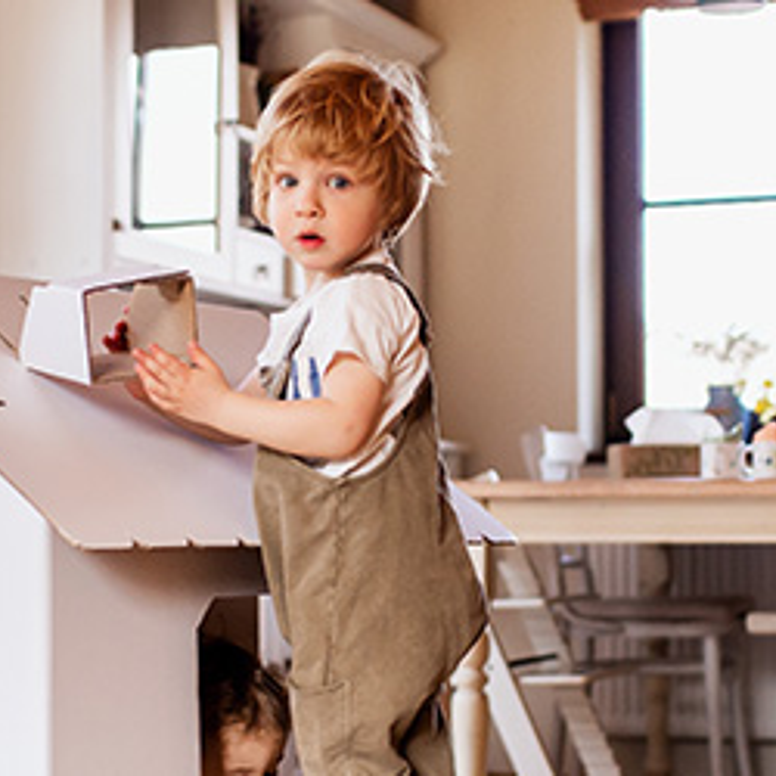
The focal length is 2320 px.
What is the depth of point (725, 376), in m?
5.402
